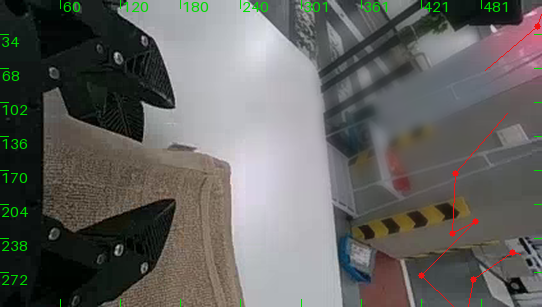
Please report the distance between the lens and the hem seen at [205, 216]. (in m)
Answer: About 0.26 m
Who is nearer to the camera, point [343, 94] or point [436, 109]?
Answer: Point [436, 109]
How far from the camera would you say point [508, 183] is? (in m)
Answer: About 1.57 m
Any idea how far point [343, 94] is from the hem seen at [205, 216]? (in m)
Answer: About 3.29 m
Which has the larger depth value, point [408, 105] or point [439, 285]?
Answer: Point [439, 285]
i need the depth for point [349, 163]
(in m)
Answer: About 2.46 m
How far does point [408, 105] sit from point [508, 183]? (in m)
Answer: About 0.94 m
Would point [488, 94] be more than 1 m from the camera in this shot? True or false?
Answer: True
